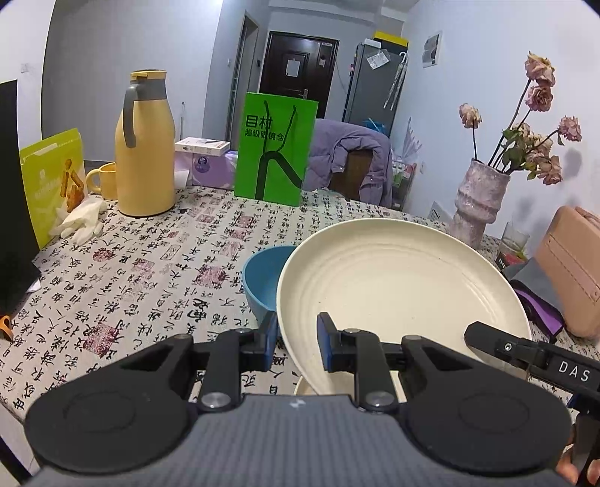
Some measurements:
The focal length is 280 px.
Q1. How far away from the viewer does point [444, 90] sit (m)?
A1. Around 1.62 m.

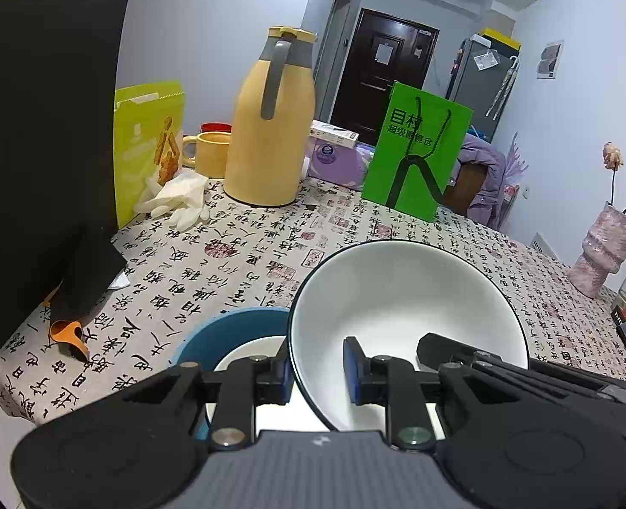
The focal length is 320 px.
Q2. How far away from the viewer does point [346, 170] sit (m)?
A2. Around 0.72 m.

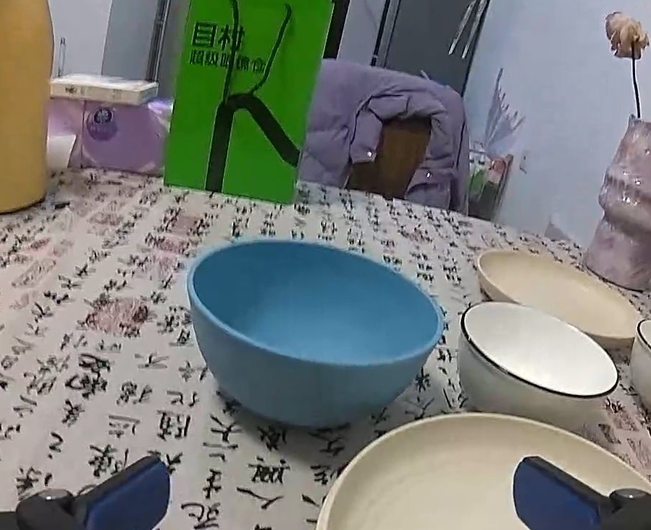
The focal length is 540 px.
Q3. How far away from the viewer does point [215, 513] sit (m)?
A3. Around 0.24 m.

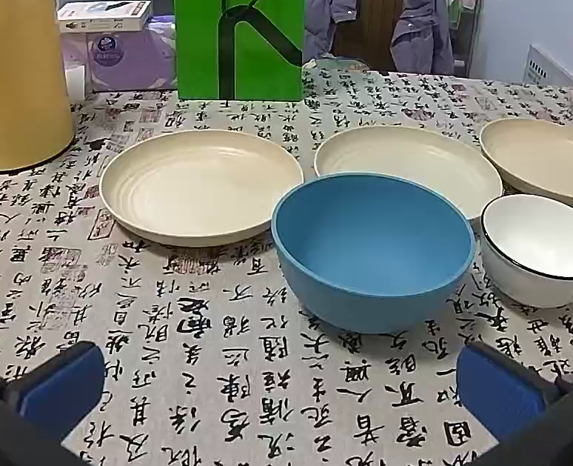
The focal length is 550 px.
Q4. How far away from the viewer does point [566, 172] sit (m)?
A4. Around 0.63 m.

